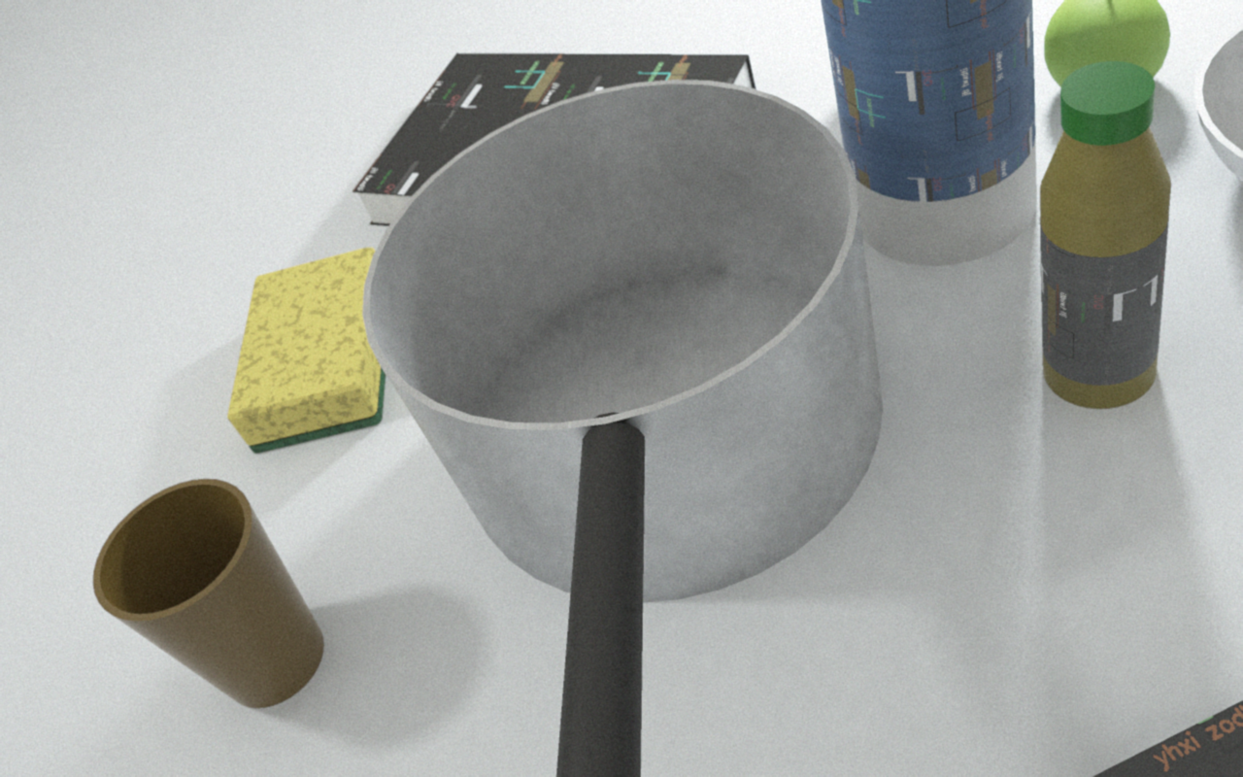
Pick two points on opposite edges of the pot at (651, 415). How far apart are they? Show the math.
Actual size: about 17.6 cm
Edge pixels: (464, 497), (872, 320)
Size in the image = sqrt((872 - 464)^2 + (497 - 320)^2) = 445 px
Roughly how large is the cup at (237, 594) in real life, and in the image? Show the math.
Actual size: about 9.9 cm
Edge pixels: (125, 517), (323, 654)
Size in the image = sqrt((323 - 125)^2 + (654 - 517)^2) = 241 px
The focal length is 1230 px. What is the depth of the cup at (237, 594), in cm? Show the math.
Depth = focal length * actual size / size in the image = 1230 * 9.9 / 241 = 50.5 cm
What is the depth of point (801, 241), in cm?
56.5
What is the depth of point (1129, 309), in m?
0.466
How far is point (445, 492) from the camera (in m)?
0.571
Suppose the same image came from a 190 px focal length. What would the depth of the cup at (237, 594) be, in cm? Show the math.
Depth = focal length * actual size / size in the image = 190 * 9.9 / 241 = 7.8 cm
